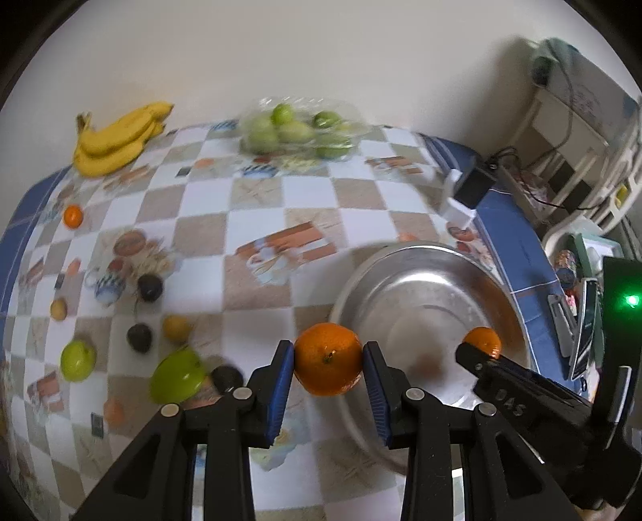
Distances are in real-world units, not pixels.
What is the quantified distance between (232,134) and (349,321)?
36.5 cm

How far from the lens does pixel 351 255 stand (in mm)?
260

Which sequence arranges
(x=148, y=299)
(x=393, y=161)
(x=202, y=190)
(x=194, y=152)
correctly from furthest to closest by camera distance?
(x=393, y=161)
(x=194, y=152)
(x=202, y=190)
(x=148, y=299)

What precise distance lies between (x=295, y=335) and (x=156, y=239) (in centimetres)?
19.6

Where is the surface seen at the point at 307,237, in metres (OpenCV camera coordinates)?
(-0.020, -0.049, 0.263)

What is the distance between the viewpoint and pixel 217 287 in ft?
0.727

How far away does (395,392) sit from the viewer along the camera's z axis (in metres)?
0.075

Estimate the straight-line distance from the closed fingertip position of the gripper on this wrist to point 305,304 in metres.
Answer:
0.100

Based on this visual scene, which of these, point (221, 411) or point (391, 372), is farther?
point (391, 372)

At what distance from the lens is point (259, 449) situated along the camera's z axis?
0.161 meters

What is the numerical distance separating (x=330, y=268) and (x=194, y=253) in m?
0.145

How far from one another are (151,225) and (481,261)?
43.4cm

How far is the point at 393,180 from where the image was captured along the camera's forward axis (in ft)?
1.109

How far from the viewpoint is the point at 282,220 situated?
0.880 ft

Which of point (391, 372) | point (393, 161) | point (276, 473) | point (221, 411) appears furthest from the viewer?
point (393, 161)

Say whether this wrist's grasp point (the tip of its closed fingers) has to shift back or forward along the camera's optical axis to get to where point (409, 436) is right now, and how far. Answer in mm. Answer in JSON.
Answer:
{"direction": "back", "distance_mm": 70}

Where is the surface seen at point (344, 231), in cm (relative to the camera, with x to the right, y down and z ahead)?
(2.2, -5.7, 27.4)

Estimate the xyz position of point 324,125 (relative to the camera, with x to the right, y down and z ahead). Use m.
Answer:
(-0.001, -0.259, 0.347)

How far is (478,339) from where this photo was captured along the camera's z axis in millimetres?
169

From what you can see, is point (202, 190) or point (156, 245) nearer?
point (156, 245)

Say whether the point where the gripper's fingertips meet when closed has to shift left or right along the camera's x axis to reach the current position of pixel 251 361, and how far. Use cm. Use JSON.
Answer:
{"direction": "left", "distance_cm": 6.3}

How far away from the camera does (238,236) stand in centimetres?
25.0

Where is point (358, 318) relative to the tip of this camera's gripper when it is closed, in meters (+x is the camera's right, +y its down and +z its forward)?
(0.030, -0.001, 0.094)

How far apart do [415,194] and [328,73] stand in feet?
0.907

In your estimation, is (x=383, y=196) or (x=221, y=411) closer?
(x=221, y=411)

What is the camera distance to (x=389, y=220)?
0.971 ft
